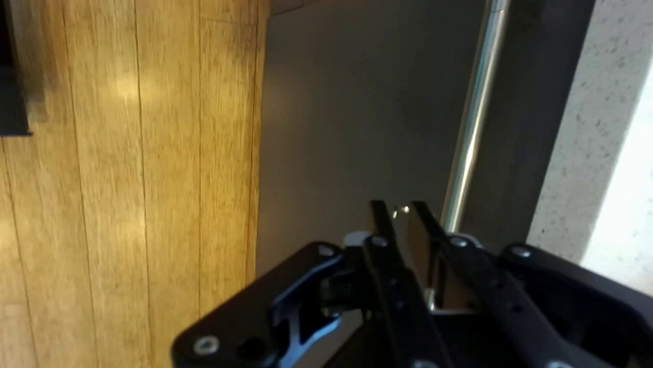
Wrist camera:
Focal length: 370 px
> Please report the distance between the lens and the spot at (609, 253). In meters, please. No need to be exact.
0.21 meters
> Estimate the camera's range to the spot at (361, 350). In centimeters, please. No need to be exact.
8 centimeters
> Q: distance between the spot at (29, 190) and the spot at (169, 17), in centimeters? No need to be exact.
51 centimeters
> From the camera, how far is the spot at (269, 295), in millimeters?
98 millimeters
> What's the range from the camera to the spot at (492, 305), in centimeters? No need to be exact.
9 centimeters
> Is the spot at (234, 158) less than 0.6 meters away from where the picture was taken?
nope
